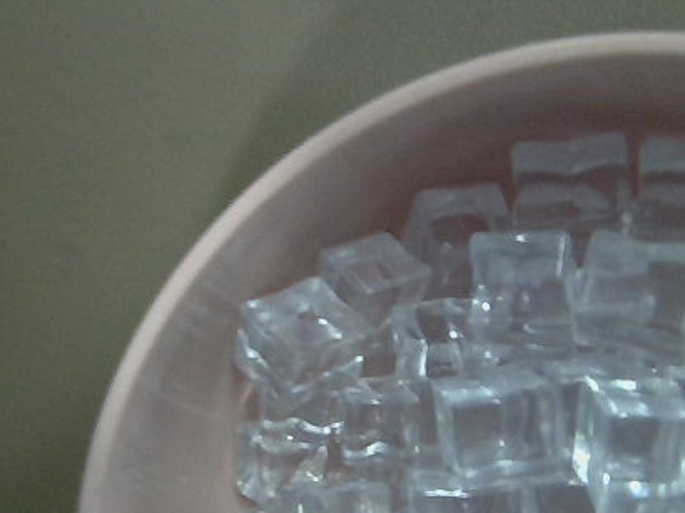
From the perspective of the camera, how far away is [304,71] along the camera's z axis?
0.23 metres

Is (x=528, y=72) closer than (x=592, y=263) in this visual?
Yes

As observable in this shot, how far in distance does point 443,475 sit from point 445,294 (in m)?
0.04

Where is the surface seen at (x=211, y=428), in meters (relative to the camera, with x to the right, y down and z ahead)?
(-0.032, 0.043, 0.188)

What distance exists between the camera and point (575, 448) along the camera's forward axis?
0.17m

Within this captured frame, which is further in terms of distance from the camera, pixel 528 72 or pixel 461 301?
pixel 461 301

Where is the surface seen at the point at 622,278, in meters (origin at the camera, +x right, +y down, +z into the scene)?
(0.060, 0.005, 0.169)

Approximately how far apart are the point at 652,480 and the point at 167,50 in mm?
175

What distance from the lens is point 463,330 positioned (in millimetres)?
173

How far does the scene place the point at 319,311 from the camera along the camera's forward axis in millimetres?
185

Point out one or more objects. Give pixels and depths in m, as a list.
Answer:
- pink bowl (164, 450): 0.164 m

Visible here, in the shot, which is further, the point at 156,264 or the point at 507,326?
the point at 156,264

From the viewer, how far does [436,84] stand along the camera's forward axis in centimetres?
13.4

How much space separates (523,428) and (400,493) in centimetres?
3.4

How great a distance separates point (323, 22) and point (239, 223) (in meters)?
0.12

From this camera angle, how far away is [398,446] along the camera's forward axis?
18.3cm

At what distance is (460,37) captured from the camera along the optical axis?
23.1 centimetres

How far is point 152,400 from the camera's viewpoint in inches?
5.85
